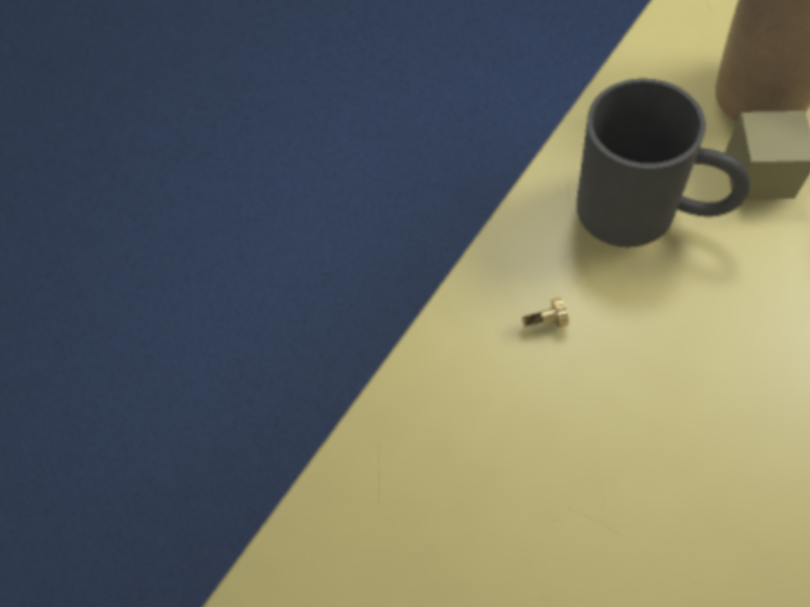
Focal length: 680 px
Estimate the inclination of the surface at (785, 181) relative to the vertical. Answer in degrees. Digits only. 0
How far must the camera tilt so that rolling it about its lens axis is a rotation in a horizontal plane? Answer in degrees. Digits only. 29
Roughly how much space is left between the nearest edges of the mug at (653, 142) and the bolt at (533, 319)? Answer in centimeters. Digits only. 5.8
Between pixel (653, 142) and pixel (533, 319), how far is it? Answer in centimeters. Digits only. 14.8
